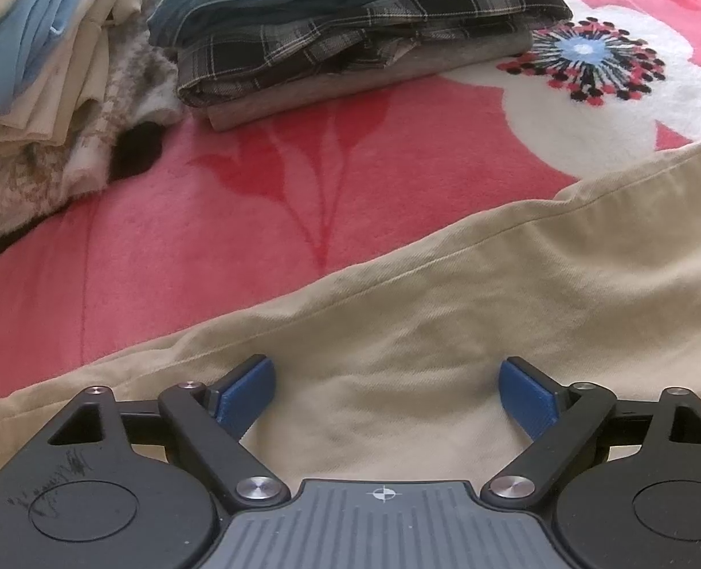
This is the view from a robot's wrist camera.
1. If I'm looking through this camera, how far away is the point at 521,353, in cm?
13.4
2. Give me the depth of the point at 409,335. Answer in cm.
14.2
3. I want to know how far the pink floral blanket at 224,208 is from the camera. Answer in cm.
21.1
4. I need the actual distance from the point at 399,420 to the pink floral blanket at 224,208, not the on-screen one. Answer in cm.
13.9
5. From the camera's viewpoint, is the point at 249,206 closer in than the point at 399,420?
No
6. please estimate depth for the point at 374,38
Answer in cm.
20.9
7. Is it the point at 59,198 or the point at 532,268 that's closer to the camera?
point at 532,268
